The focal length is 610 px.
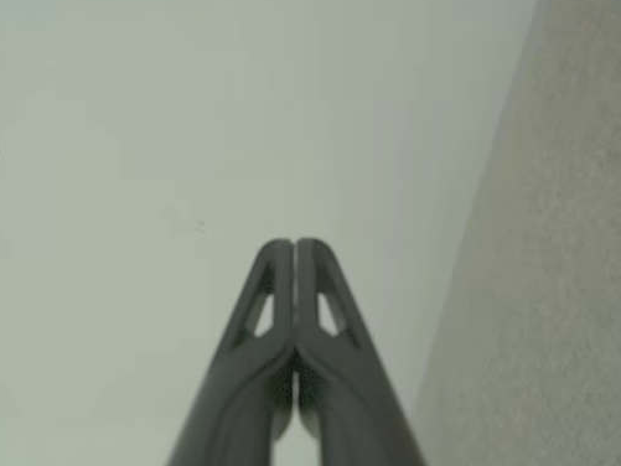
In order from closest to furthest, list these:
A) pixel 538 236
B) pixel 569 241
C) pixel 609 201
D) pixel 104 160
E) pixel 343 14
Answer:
pixel 609 201, pixel 569 241, pixel 538 236, pixel 343 14, pixel 104 160

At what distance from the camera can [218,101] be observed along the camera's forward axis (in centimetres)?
61.4

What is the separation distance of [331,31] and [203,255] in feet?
1.035

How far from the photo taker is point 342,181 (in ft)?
2.198

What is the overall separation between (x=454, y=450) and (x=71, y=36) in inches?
19.89

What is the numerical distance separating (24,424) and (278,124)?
0.579 metres

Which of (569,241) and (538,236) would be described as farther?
(538,236)

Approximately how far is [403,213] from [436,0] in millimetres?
239

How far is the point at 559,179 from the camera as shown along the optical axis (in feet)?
1.007

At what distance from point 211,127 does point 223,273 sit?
0.204 metres

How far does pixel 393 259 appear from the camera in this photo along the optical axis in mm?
738

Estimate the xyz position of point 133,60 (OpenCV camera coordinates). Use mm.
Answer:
(-176, -172, 589)

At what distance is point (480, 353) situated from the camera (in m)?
0.418

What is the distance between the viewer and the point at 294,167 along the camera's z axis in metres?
0.662

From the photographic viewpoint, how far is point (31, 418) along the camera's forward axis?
2.772ft

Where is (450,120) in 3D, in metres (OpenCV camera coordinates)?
(0.142, -0.116, 0.622)

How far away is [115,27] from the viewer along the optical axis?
570 millimetres

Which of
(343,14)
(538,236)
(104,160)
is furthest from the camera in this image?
(104,160)

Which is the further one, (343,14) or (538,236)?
(343,14)

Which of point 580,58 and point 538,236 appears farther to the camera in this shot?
point 538,236

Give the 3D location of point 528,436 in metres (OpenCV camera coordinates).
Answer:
(0.116, 0.108, 0.328)

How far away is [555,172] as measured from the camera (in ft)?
1.029

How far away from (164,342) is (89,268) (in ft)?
0.504
